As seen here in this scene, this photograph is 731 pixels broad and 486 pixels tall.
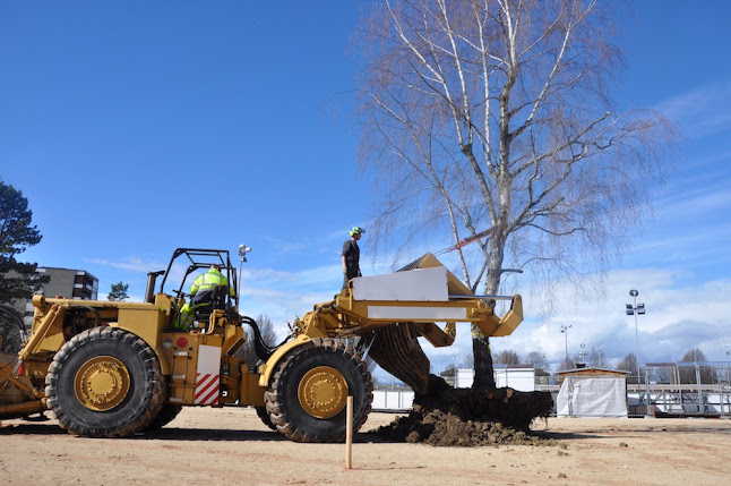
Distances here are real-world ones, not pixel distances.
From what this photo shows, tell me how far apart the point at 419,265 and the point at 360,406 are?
99.3 inches

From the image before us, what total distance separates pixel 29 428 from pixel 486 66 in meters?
11.3

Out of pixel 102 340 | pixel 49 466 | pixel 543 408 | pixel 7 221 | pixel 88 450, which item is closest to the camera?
pixel 49 466

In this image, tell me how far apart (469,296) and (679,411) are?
19998 millimetres

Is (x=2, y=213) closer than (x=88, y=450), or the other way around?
(x=88, y=450)

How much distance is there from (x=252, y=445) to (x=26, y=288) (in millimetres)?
28068

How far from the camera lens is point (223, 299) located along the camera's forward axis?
10633mm

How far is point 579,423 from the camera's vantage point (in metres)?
19.5

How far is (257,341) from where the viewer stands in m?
11.2

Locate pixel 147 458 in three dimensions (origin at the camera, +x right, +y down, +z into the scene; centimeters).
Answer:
(-263, 260, 771)

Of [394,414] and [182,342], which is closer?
[182,342]

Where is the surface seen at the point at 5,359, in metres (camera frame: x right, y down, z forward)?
(-5.47, 1.77, 9.70)

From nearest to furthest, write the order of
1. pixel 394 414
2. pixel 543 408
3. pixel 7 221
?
1. pixel 543 408
2. pixel 394 414
3. pixel 7 221

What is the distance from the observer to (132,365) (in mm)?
9586

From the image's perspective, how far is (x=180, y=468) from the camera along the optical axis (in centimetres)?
712

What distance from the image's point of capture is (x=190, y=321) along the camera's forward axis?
412 inches

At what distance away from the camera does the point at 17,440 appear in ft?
29.0

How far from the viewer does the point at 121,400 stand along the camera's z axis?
373 inches

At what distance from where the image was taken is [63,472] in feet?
21.3

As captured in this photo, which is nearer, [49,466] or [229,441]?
[49,466]

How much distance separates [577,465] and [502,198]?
6.65 meters

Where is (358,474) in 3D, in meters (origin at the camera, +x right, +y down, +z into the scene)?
(-0.08, 2.55, 7.06)

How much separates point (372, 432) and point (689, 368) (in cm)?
2179
